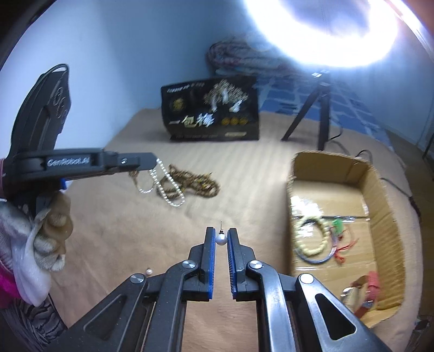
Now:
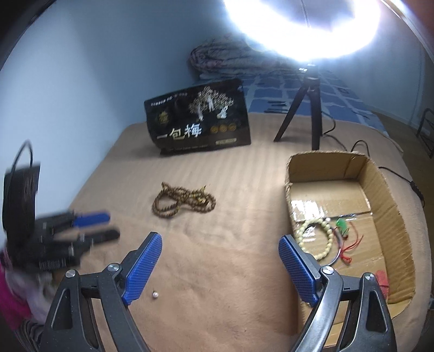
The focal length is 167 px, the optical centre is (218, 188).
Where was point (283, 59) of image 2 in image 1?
[300, 65]
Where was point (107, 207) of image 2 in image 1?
[112, 182]
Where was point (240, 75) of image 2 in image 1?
[256, 75]
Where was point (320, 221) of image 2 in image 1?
[317, 218]
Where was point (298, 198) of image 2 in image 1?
[299, 194]
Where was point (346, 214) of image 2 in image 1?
[343, 215]
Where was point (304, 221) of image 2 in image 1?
[302, 216]
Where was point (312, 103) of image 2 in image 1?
[322, 108]
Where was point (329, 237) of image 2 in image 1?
[324, 235]
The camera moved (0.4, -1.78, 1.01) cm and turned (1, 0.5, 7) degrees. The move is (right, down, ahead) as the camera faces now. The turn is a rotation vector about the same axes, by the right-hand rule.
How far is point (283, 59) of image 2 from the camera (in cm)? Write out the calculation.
In image 1: (300, 65)
Lens distortion: too large to triangulate
Estimated depth ≈ 70.5 cm
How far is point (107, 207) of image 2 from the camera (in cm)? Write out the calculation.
In image 1: (112, 182)
Lens distortion: too large to triangulate
Estimated depth ≈ 34.1 cm
